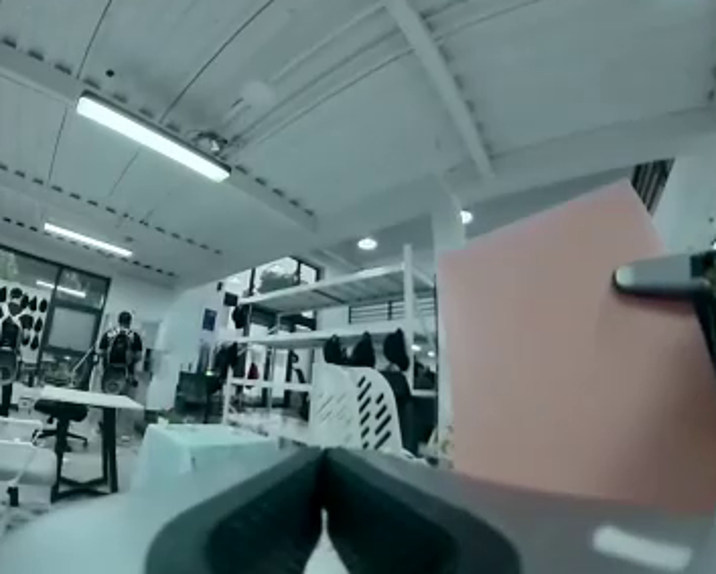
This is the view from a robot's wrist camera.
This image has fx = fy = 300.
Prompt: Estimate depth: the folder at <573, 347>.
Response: 9.6 in.

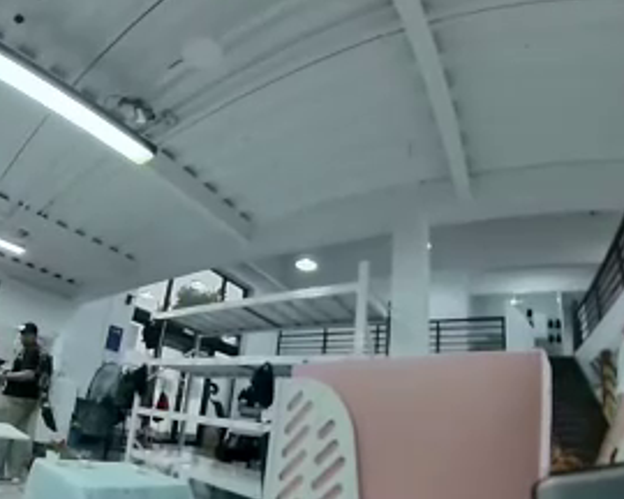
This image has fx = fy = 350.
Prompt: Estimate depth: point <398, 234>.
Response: 104.7 in.

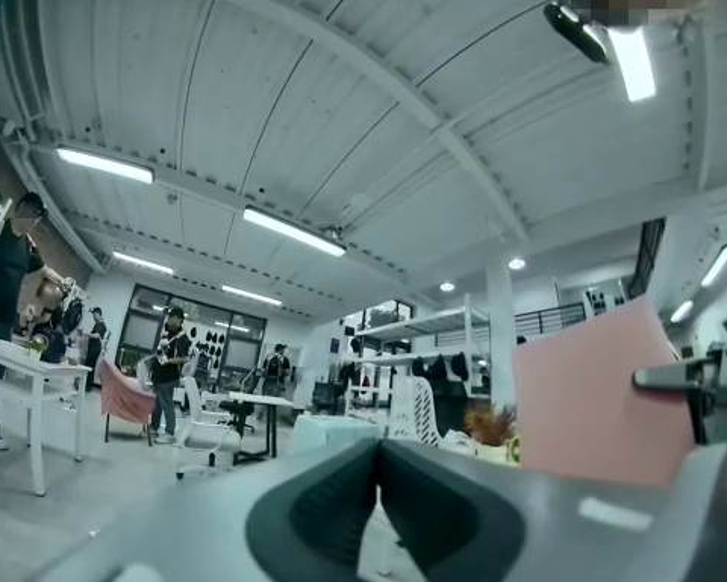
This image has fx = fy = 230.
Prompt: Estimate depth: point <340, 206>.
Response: 101.4 in.

